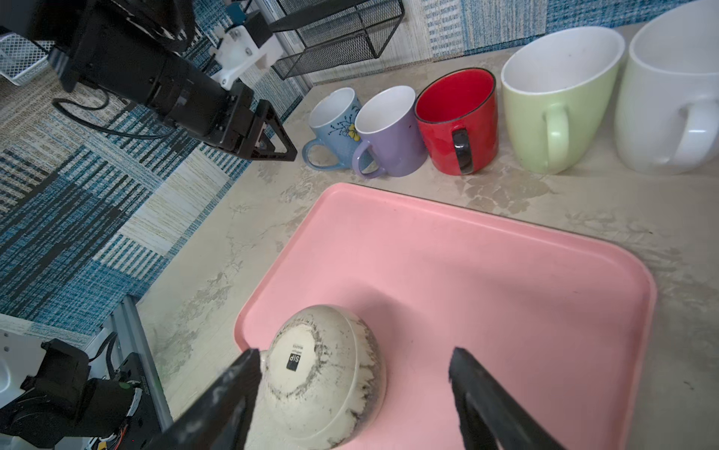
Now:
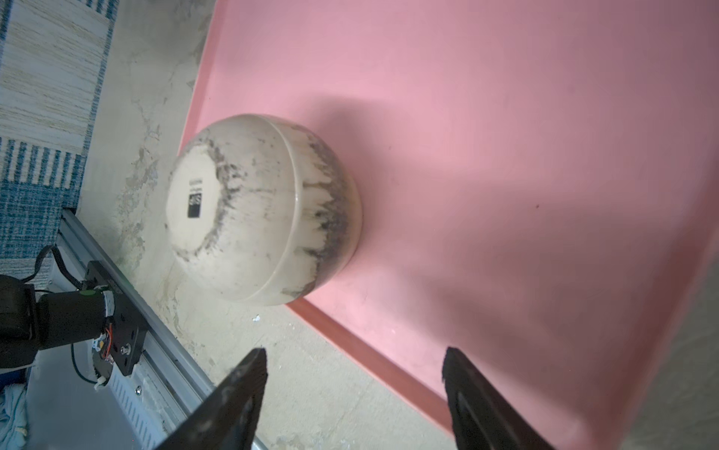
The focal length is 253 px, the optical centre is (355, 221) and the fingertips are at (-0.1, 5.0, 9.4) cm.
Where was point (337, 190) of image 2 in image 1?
[376, 370]
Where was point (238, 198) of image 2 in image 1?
[324, 368]
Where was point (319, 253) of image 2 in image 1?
[358, 416]
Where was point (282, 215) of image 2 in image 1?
[345, 384]
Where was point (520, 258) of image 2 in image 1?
out of view
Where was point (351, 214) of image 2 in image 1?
[380, 388]
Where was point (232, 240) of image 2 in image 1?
[314, 394]
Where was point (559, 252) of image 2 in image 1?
out of view
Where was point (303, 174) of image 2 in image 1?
[360, 358]
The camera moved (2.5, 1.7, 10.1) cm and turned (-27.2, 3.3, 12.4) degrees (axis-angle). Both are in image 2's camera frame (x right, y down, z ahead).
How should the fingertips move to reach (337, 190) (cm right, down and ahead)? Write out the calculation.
Same point in image 1: (376, 370)
Lens distortion: small, but non-square pixels can throw off triangulation
Estimated depth ~ 12.7 cm
Right of the camera = (x - centre x) * depth / focal length = (337 - 355) * 12.7 / 253 = -0.9 cm
Down from the camera = (y - centre y) * depth / focal length = (190 - 221) * 12.7 / 253 = -1.6 cm
Offset = (right, down, depth) - fingertips = (-0.9, -1.6, 12.7) - (-0.1, 5.0, 9.4) = (-0.8, -6.6, 3.3) cm
Between the fingers? no
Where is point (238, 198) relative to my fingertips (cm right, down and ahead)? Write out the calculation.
Same point in image 1: (324, 368)
Lens distortion: small
Without the rotation = (324, 368) rotated by (27.2, -3.3, -12.4) degrees = (330, 239)
Disparity in x = 330 - 238 = 92 px
Pixels from centre = 330 - 355 = -25 px
Depth = (focal length * move right - pixels from centre * move ahead) / disparity = (253 * 2.5 - (-25) * 10.1) / 92 = (632.5 - (-252.5)) / 92 = 885 / 92 = 9.6 cm
Right of the camera = (x - centre x) * depth / focal length = (238 - 355) * 9.6 / 253 = -4.4 cm
Down from the camera = (y - centre y) * depth / focal length = (198 - 221) * 9.6 / 253 = -0.9 cm
Offset = (right, down, depth) - fingertips = (-4.4, -0.9, 9.6) - (-0.1, 5.0, 9.4) = (-4.3, -5.9, 0.2) cm
Between the fingers? no
